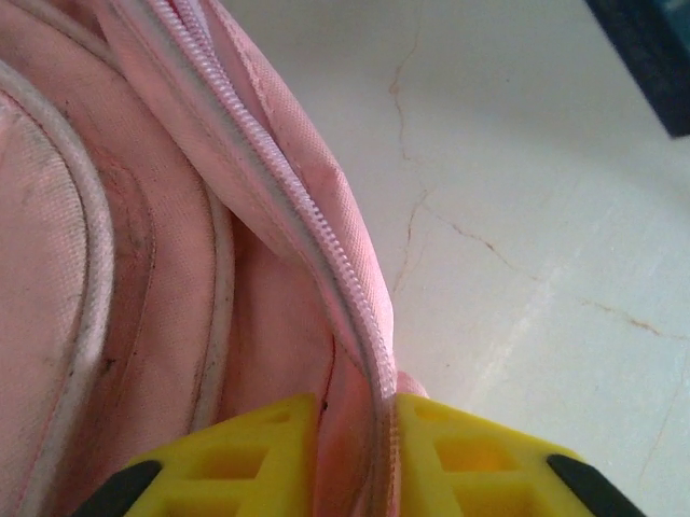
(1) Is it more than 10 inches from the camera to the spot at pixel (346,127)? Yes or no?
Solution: No.
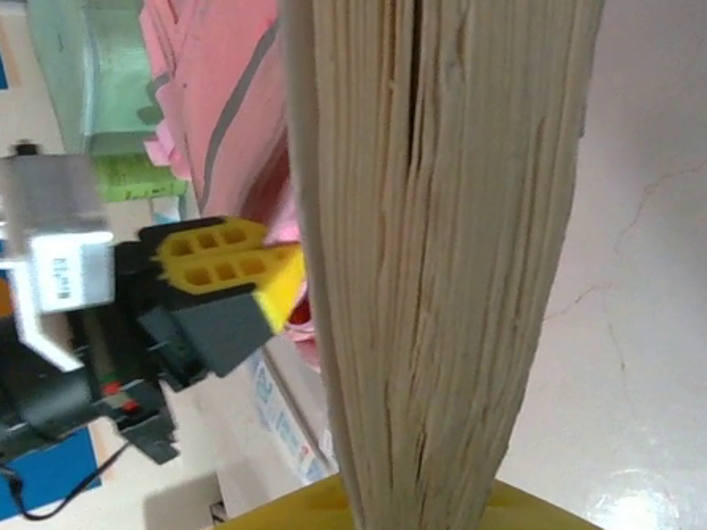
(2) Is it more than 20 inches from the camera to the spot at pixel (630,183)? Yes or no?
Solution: No.
